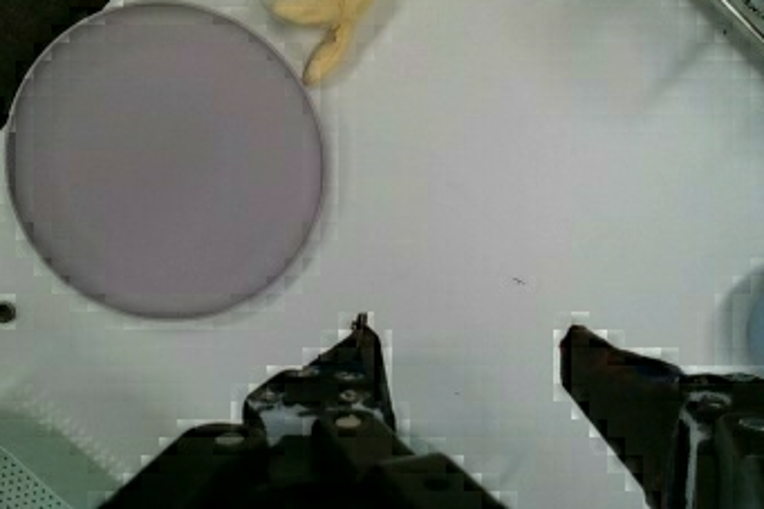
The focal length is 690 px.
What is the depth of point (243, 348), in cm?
49.9
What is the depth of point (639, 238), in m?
0.511
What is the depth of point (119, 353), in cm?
49.9
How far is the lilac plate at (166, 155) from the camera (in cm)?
45.9
